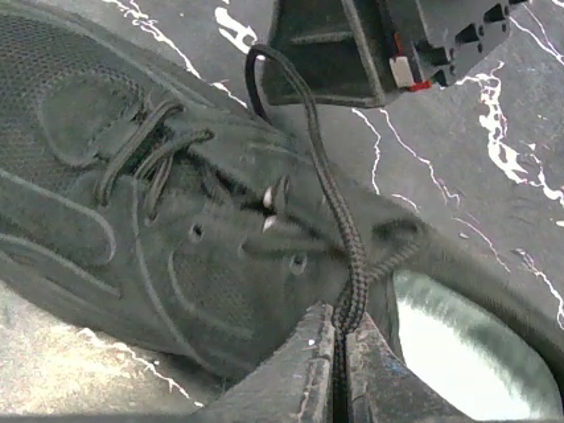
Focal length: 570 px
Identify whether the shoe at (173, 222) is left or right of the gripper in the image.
left

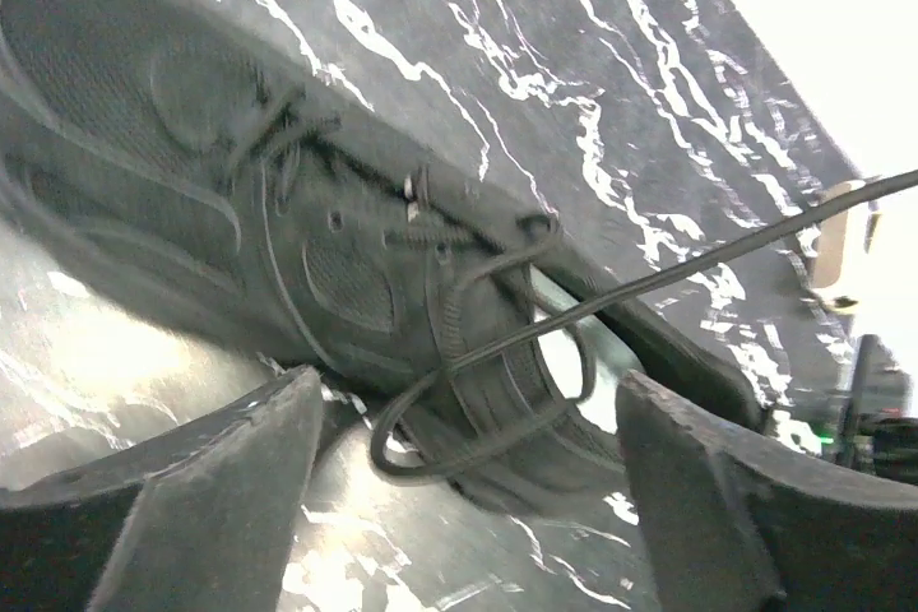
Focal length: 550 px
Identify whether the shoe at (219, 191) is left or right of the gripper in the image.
left

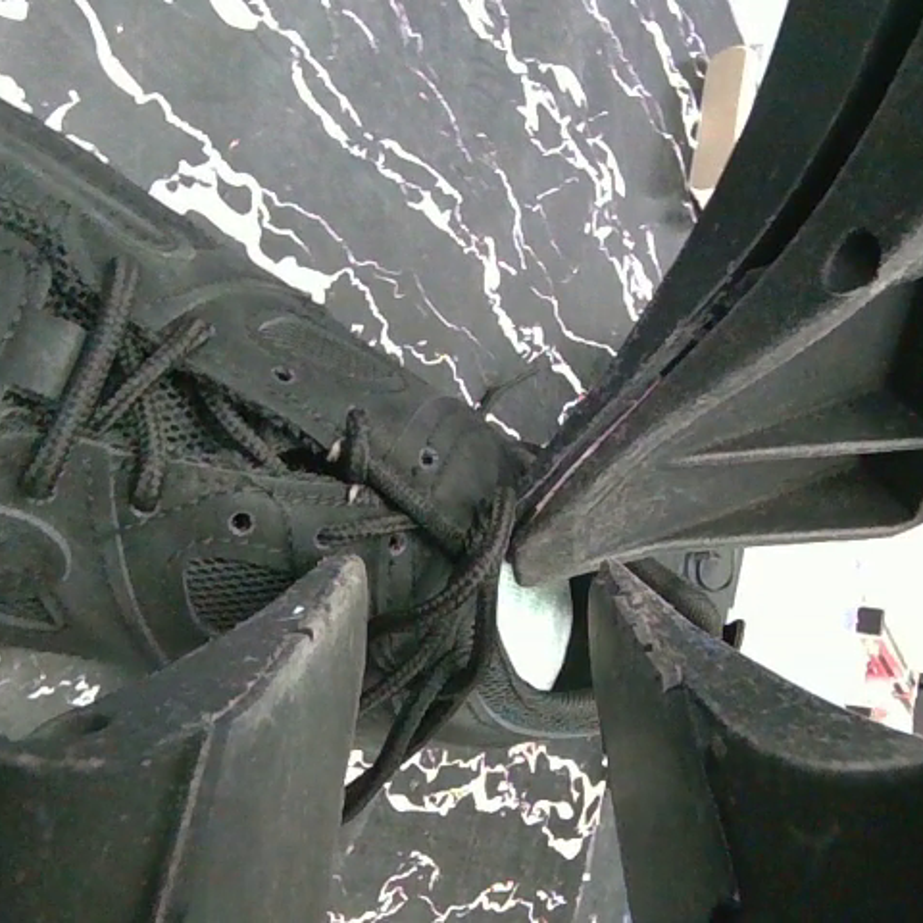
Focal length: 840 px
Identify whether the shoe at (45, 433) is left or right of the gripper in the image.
left

